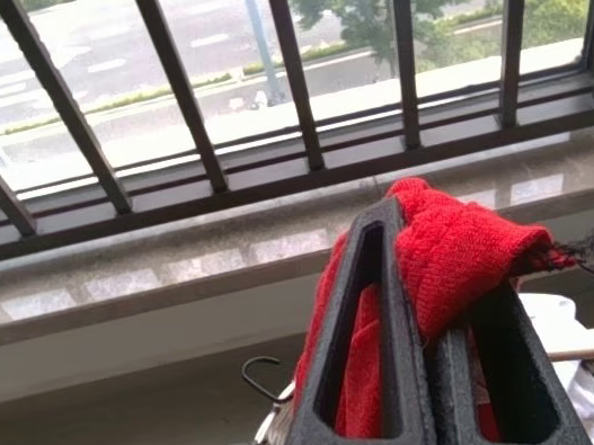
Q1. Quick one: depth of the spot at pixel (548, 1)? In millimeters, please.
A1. It's roughly 885 millimeters from the lens.

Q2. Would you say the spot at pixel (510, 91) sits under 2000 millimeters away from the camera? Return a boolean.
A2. True

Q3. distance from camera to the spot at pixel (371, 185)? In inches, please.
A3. That's 39.2 inches.

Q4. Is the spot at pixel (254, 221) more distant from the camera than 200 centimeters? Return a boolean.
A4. False

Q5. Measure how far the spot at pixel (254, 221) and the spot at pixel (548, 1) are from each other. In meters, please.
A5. roughly 0.467 meters

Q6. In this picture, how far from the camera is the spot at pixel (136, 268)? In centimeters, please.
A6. It's 98.3 centimeters away.

